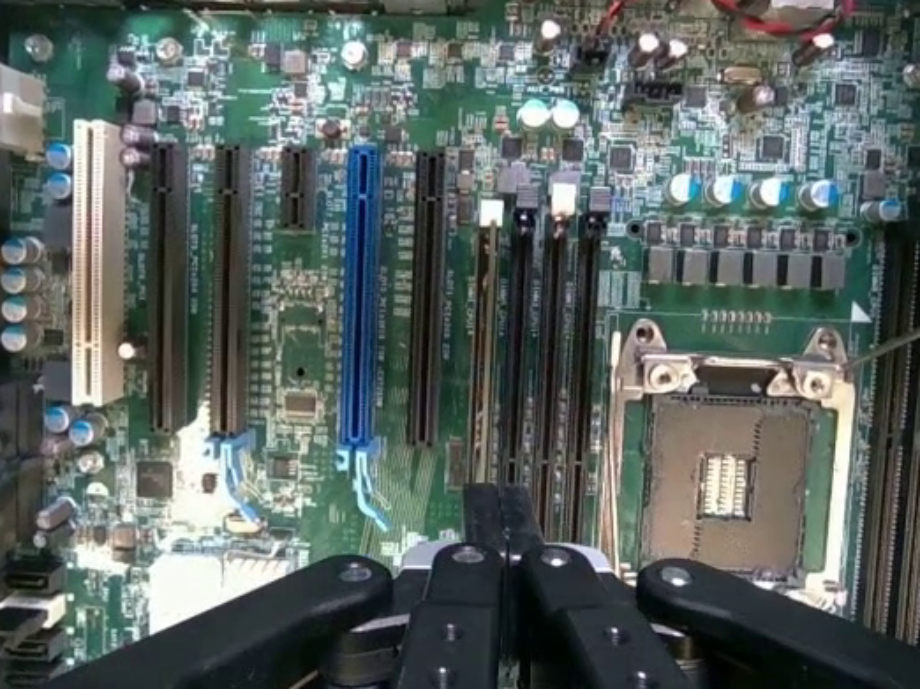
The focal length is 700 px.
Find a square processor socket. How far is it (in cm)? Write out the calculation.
Pixel: (728, 459)
Edges: (648, 477), (804, 490)
Apparent span = √((804 - 648)² + (490 - 477)²) = 157 px
Real span ≈ 4.9 cm
Distance = focal length · real span / apparent span = 700 · 4.9 / 157 = 21.8 cm
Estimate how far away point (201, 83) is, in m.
0.21
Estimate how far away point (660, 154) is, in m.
0.21
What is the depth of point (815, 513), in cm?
21.6
